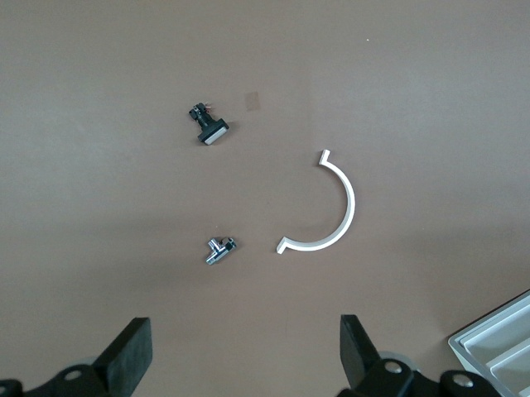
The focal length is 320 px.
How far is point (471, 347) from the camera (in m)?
0.565
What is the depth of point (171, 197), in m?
0.556
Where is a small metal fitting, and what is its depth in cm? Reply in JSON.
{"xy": [221, 248], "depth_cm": 55.3}
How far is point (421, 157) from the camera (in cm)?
54.9
